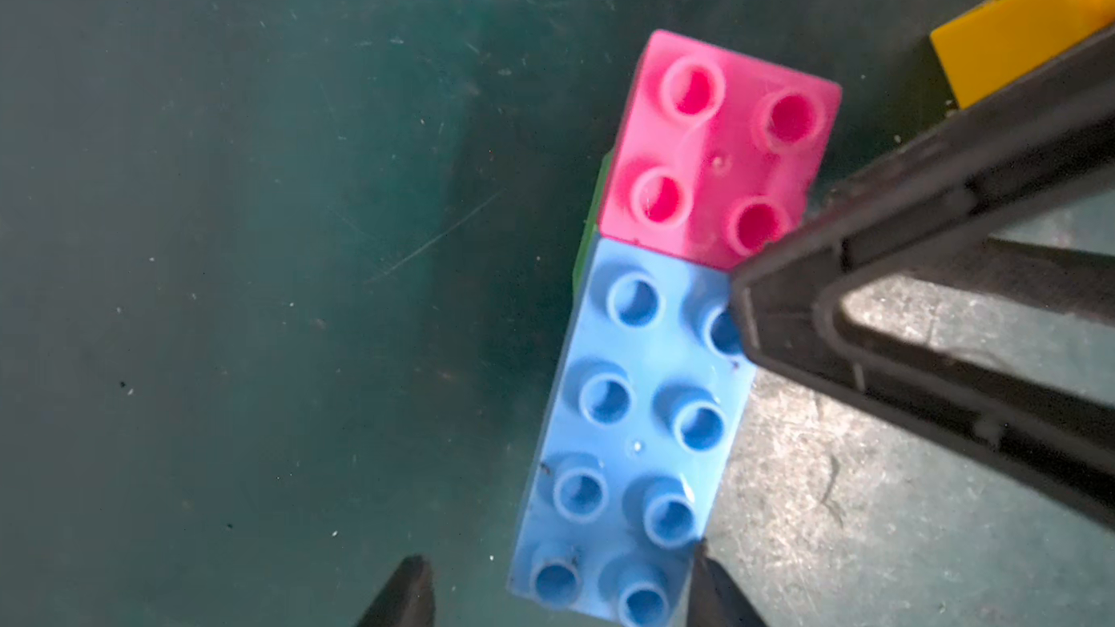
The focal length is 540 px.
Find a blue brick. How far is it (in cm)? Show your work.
Position in the image: (654, 373)
Opposite edges: (590, 614), (685, 261)
Size in pixels = sqrt((685 - 590)^2 + (614 - 261)^2) = 366 px
True size: about 6.5 cm
Depth = focal length * true size / size in pixels = 540 * 6.5 / 366 = 9.6 cm
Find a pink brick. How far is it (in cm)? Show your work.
Position in the image: (729, 119)
Opposite edges: (621, 129), (808, 186)
Size in pixels = sqrt((808 - 621)^2 + (186 - 129)^2) = 195 px
True size: about 3.3 cm
Depth = focal length * true size / size in pixels = 540 * 3.3 / 195 = 9.1 cm
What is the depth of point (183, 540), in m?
0.159
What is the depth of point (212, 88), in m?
0.140
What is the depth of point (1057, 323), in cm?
14.4
